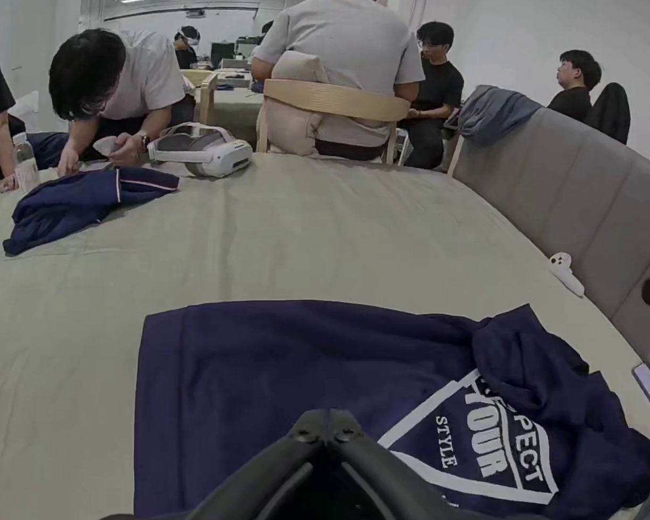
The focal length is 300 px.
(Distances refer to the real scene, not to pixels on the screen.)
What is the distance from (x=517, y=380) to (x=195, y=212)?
1.979 feet

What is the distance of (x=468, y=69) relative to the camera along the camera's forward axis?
2592 mm

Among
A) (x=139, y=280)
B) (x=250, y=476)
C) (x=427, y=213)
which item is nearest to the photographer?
(x=250, y=476)

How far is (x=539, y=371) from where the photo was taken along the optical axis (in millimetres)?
314

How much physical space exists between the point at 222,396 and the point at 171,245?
28.9cm

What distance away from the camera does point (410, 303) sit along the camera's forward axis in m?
0.44

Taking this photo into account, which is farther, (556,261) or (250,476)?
(556,261)

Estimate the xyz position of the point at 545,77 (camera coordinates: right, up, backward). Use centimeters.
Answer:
(171.7, 150.6, -170.0)

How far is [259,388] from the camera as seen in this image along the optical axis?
28.3 centimetres

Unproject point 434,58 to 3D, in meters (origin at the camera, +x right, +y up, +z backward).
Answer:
(0.748, 1.428, -1.732)

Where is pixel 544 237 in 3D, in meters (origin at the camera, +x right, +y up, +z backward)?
(0.620, 0.077, -0.713)

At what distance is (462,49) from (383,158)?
8.995 ft

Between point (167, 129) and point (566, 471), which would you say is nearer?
point (566, 471)

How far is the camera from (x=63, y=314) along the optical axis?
0.988 ft

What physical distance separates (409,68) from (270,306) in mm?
1009

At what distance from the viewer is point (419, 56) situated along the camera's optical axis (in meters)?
0.92

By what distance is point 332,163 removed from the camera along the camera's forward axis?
941 mm

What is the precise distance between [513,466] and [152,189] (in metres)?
0.78

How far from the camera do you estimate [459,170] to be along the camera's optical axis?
42.12 inches

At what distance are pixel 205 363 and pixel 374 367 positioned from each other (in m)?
0.19

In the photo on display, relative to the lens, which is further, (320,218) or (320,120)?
(320,120)

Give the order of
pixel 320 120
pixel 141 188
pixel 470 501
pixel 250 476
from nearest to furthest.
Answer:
pixel 250 476 → pixel 470 501 → pixel 141 188 → pixel 320 120

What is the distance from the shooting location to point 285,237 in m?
0.52
